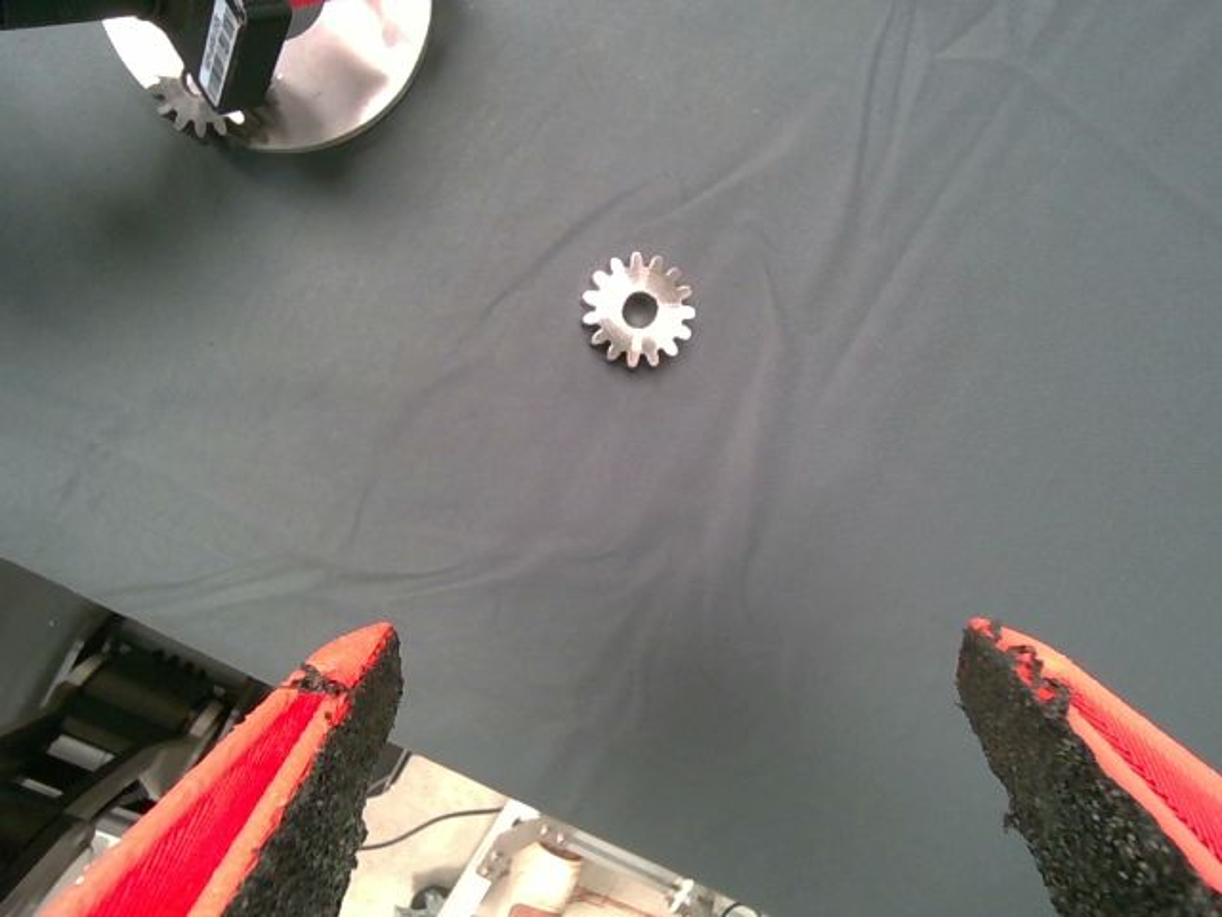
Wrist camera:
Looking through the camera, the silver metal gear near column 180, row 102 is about 30.3 cm away.
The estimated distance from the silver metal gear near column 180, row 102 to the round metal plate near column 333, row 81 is 6.2 cm.
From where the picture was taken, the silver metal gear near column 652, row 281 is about 32.6 cm away.
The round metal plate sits 31.9 cm from the camera.
